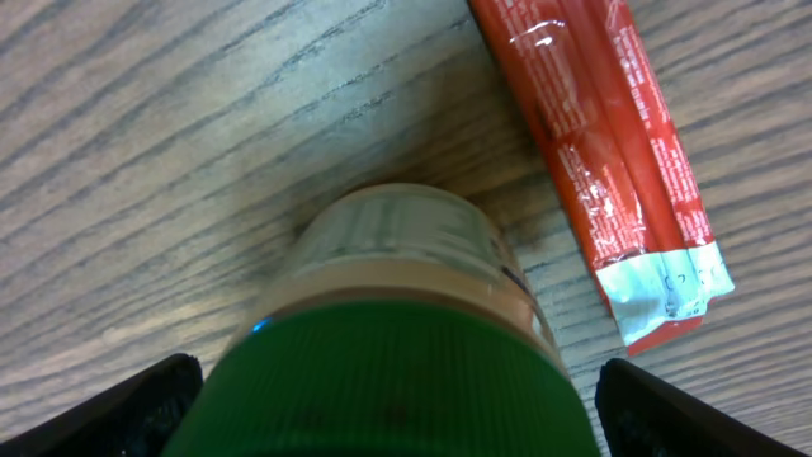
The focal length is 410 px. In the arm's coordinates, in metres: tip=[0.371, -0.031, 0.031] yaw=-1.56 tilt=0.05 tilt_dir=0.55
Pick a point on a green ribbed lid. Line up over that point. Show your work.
Green ribbed lid: pixel (385, 376)
Where the gripper would land: (405, 291)
Gap right in the image ≈ -0.002 m
Gap up in the image ≈ 0.029 m, after correcting for the viewing angle (in raw pixels, the point is below the landing spot)
Image right, in the arm's axes = (cos(yaw), sin(yaw)) = (cos(-1.56), sin(-1.56)) = (0.011, -1.000)
Image up, in the arm's axes = (-sin(yaw), cos(yaw)) = (1.000, 0.011)
Move = gap right × image right + gap up × image up = -0.002 × (0.011, -1.000) + 0.029 × (1.000, 0.011) = (0.029, 0.002) m
Goal = tip + move = (0.371, -0.031) + (0.029, 0.002) = (0.400, -0.029) m
Distance to move = √(0.029² + 0.002²) = 0.029 m
Lined up before moving (within 0.02 m)? 0.029 ≥ 0.02, so no
